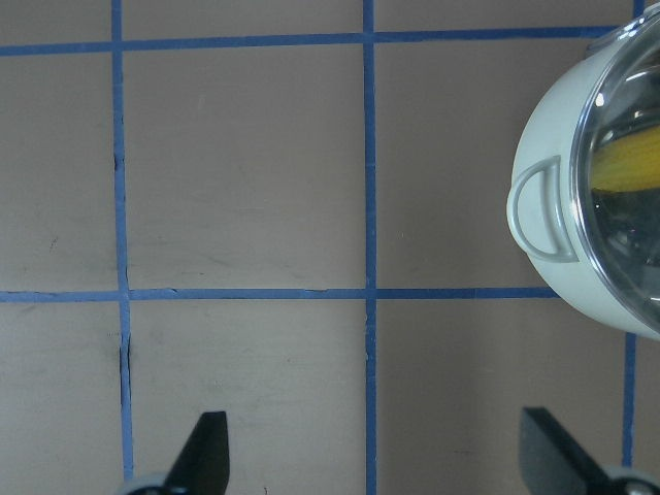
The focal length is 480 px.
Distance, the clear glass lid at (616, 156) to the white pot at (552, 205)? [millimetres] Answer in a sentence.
The white pot at (552, 205) lies at a distance from the clear glass lid at (616, 156) of about 79mm.
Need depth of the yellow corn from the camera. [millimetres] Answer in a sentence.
Relative to the camera, the yellow corn sits at a depth of 349mm.
